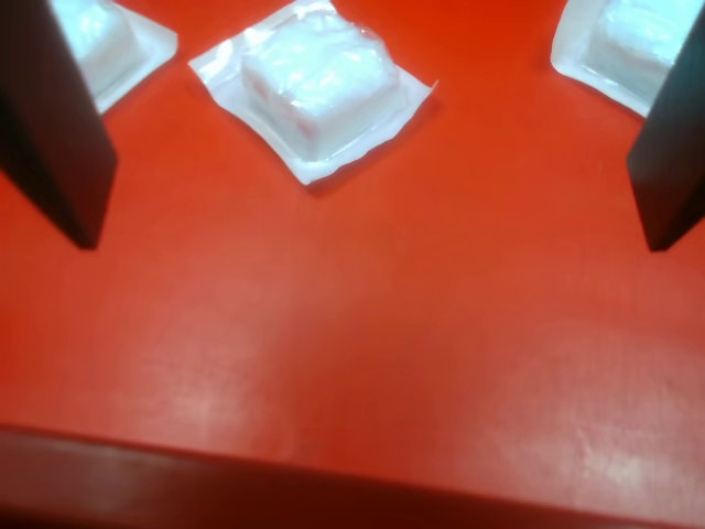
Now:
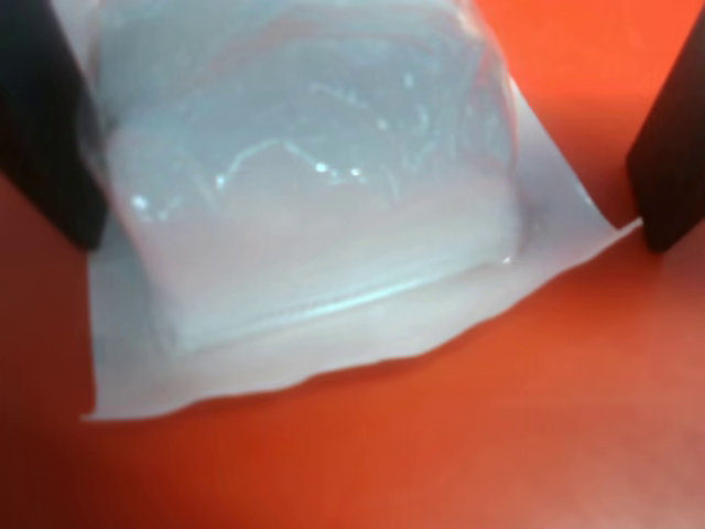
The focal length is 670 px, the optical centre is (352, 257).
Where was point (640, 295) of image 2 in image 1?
[442, 122]
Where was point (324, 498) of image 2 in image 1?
[357, 200]
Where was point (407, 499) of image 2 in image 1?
[382, 194]
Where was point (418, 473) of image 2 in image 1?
[383, 187]
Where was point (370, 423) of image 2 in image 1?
[365, 178]
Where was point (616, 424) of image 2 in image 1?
[439, 161]
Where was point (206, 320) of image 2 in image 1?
[304, 159]
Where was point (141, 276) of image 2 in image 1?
[276, 152]
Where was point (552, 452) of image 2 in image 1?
[422, 172]
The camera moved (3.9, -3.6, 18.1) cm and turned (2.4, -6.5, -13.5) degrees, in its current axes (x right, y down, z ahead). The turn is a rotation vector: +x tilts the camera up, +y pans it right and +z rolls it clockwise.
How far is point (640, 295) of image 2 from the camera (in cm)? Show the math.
Same point in image 1: (442, 122)
Lens distortion: small
With the camera's turn undone = (442, 122) rotated by (-2.4, 6.5, 13.5) degrees = (546, 182)
Disparity in y = 182 - 295 = -113 px
Pixels from centre = 182 - 257 = -75 px
Depth = (focal length × move down - pixels from centre × move ahead) / disparity = (670 × (-3.6) - (-75) × 18.1) / (-113) = (-2412 - (-1357.5)) / (-113) = -1054.5 / (-113) = 9.3 cm
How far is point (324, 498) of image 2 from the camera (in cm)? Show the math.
Same point in image 1: (357, 200)
Lens distortion: small
With the camera's turn undone = (357, 200) rotated by (-2.4, 6.5, 13.5) degrees = (443, 239)
Disparity in y = 239 - 498 = -259 px
Pixels from centre = 239 - 257 = -18 px
Depth = (focal length × move down - pixels from centre × move ahead) / disparity = (670 × (-3.6) - (-18) × 18.1) / (-259) = (-2412 - (-325.8)) / (-259) = -2086.2 / (-259) = 8.1 cm
